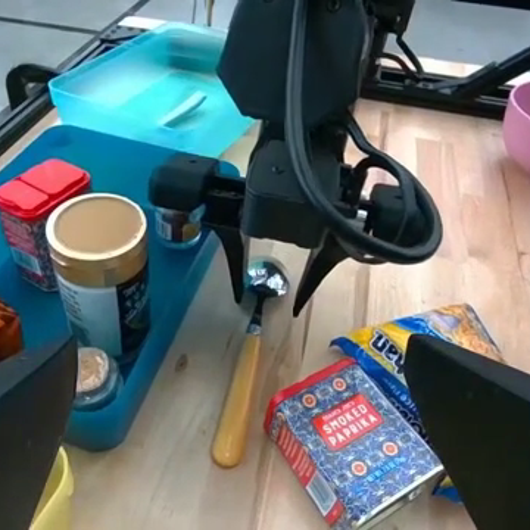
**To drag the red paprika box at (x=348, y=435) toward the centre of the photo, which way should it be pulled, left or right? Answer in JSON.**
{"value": "left"}

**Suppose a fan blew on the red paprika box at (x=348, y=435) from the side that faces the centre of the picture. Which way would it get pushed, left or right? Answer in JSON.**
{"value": "right"}

